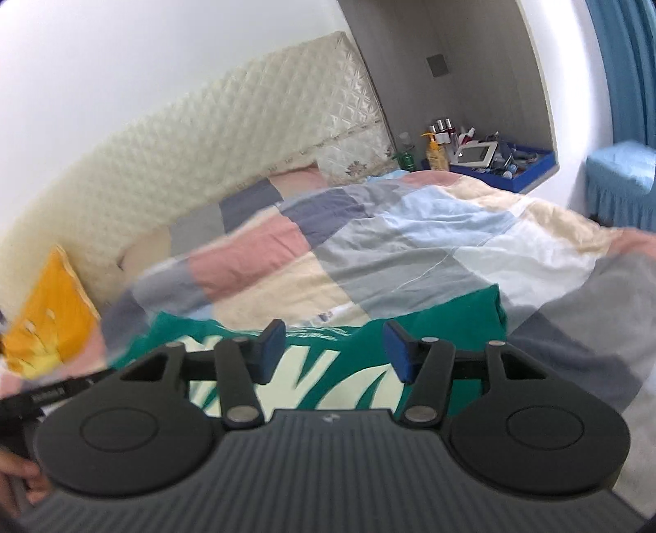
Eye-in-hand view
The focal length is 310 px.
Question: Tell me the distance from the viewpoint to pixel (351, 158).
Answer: 100.2 cm

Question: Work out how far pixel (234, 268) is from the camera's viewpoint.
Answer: 61.0 cm

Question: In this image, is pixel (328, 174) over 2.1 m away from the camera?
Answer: no

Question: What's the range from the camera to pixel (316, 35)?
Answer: 89.4 cm

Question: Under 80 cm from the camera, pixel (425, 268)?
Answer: yes

